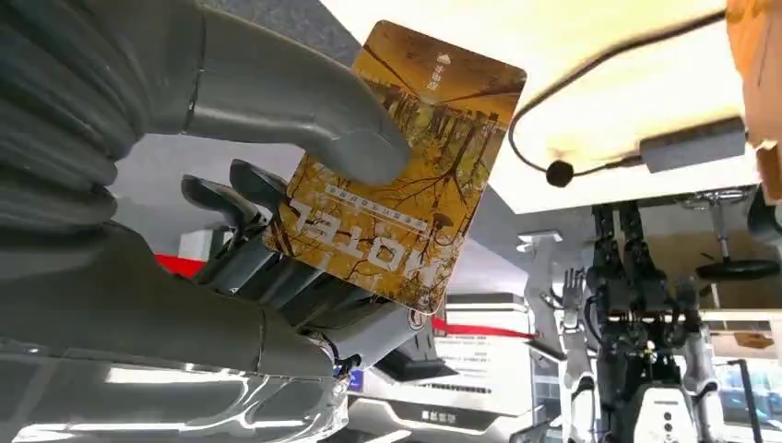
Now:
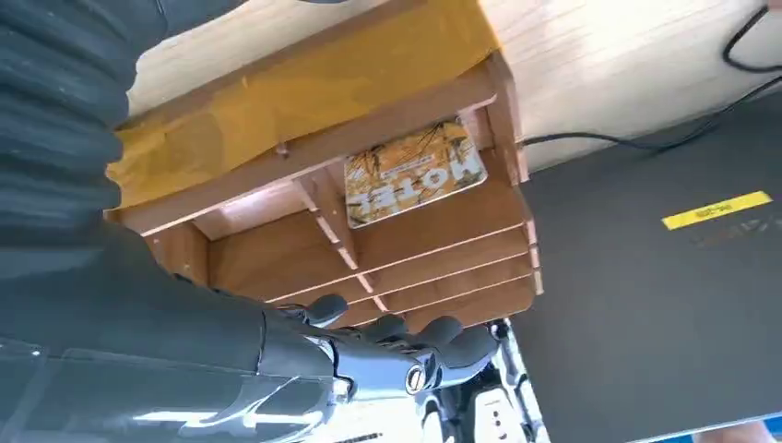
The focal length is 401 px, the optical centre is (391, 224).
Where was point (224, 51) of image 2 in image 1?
out of view
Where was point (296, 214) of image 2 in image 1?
out of view
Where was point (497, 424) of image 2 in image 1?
[667, 428]
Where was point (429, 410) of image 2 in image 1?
[583, 386]
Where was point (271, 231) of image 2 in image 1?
out of view
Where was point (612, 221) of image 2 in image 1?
out of view
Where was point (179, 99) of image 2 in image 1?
out of view
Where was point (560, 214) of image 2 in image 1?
out of view
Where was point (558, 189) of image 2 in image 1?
out of view
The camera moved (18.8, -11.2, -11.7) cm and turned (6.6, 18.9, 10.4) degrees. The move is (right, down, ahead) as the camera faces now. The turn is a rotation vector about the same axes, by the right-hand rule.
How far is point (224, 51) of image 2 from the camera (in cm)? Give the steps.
Same point in image 1: out of view, so can't triangulate
Estimated depth ~ 19.5 cm
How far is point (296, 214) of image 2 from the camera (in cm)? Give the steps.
Same point in image 1: out of view, so can't triangulate
Estimated depth ~ 26.9 cm
